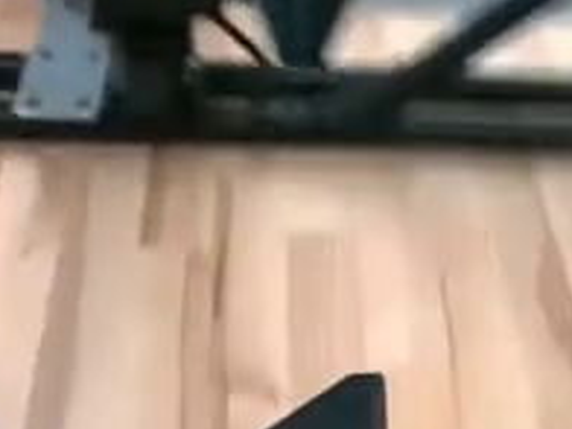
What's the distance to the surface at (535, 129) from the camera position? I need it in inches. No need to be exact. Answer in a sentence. The surface at (535, 129) sits 26 inches from the camera.
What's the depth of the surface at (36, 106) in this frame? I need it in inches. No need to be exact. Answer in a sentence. The distance between the lens and the surface at (36, 106) is 26 inches.
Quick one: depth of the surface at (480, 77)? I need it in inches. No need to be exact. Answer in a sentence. In camera coordinates, the surface at (480, 77) has a depth of 28 inches.
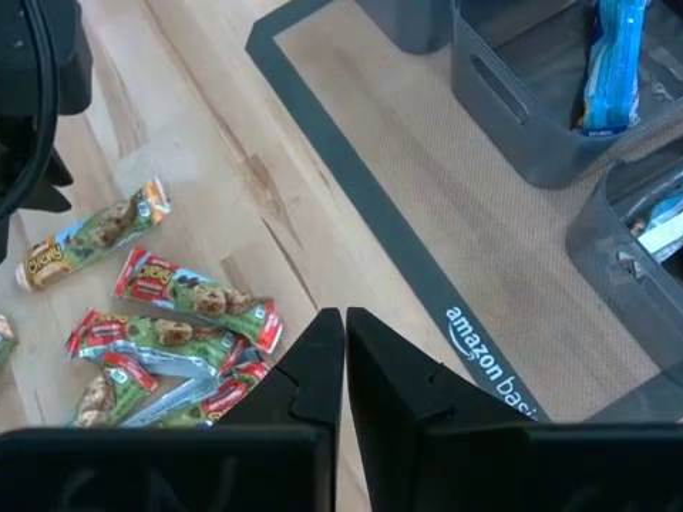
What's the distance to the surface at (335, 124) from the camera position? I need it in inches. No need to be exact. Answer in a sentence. The surface at (335, 124) sits 14 inches from the camera.
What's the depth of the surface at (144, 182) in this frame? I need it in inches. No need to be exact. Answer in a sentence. The distance between the lens and the surface at (144, 182) is 14 inches.
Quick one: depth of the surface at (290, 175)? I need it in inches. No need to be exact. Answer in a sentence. In camera coordinates, the surface at (290, 175) has a depth of 14 inches.
